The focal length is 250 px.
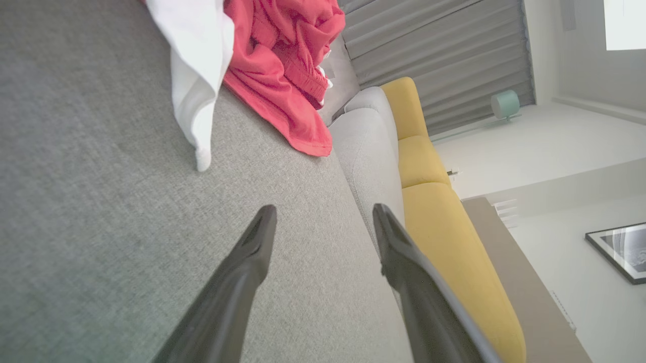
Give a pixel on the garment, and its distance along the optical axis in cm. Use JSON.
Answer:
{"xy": [272, 66], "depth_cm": 20.2}

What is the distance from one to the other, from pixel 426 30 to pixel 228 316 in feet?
12.72

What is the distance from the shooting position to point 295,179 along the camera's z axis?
237 millimetres

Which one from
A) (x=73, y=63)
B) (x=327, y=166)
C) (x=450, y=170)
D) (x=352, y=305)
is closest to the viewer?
(x=73, y=63)

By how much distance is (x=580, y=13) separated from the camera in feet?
7.54

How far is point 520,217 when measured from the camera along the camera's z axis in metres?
1.85

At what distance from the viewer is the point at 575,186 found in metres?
1.66

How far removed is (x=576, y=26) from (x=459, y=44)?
1143mm

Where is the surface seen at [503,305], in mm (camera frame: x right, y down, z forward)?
(601, 378, 802)

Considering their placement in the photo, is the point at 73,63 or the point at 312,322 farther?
the point at 312,322

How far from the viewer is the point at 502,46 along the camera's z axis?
2949mm

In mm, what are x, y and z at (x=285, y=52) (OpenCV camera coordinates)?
(-37, -137, 238)

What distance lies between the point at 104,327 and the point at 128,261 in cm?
2.6

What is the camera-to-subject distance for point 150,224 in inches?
4.48

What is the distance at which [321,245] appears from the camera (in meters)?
0.25

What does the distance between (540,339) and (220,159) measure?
4.274ft

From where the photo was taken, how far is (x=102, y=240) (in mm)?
97

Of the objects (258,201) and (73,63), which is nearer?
(73,63)
